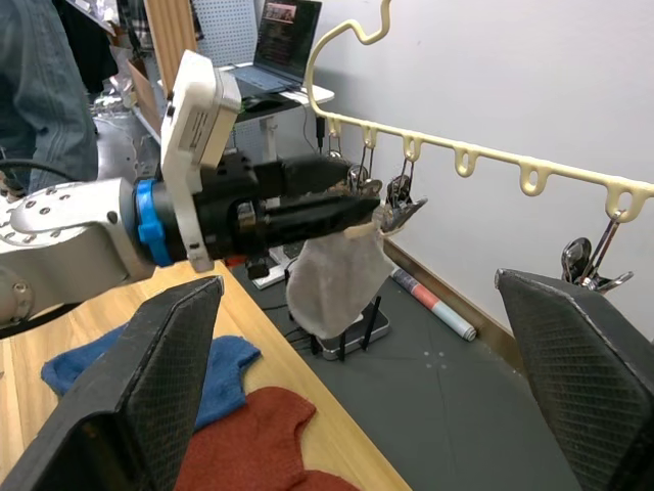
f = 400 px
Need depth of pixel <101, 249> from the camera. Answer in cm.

I'd say 20.6cm.

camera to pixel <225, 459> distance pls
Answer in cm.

Somewhere near 31.5cm.

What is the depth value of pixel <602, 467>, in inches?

Somewhere near 2.7in.

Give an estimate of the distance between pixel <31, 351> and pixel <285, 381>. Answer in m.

Just about 0.266m.

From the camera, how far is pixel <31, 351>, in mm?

I'd estimate 402mm.

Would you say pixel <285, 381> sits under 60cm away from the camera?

yes

